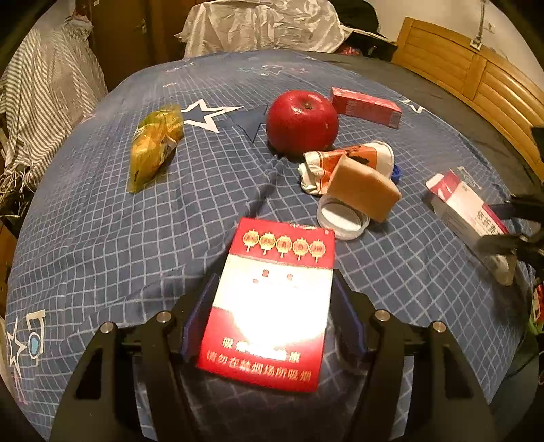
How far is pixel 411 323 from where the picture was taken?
0.099 meters

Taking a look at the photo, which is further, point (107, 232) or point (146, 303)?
point (107, 232)

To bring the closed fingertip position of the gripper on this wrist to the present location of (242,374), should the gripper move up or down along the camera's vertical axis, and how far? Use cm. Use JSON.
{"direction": "down", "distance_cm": 2.4}

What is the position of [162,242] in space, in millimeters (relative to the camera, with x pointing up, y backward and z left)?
(-11, -132, 79)

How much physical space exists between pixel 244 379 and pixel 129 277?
102 millimetres

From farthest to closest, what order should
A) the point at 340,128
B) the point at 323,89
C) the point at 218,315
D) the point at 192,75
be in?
the point at 192,75, the point at 323,89, the point at 340,128, the point at 218,315

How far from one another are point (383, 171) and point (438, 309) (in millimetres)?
122

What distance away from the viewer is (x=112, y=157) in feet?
0.655

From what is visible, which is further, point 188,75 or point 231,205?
point 188,75

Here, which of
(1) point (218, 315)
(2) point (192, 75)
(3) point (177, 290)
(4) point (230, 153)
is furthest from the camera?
(2) point (192, 75)

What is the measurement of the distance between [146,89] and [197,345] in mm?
590

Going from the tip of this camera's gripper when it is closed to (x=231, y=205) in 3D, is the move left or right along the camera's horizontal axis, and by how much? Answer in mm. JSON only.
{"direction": "left", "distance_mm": 32}

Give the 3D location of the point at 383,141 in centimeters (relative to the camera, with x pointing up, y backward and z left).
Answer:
(11.5, -23.8, -14.7)

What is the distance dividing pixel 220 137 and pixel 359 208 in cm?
16.9

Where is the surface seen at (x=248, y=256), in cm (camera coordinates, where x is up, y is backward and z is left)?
(-1.4, -9.5, 1.2)

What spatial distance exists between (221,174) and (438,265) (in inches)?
7.71

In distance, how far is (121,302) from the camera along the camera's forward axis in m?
0.099

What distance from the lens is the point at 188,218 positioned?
14.5 cm

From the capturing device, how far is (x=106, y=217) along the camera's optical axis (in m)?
0.143

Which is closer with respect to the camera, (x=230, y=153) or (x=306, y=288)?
(x=306, y=288)

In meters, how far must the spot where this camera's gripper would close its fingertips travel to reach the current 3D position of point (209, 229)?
0.055

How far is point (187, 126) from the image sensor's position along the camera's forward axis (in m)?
0.232

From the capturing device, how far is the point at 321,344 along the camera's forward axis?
0.073 metres

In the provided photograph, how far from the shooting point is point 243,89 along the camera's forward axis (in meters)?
0.336

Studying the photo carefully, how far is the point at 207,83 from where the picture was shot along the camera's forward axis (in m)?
0.371

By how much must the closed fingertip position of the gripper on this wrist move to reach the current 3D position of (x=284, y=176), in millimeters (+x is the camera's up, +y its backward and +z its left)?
(78, -47, -9)

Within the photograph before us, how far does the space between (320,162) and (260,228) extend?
86 mm
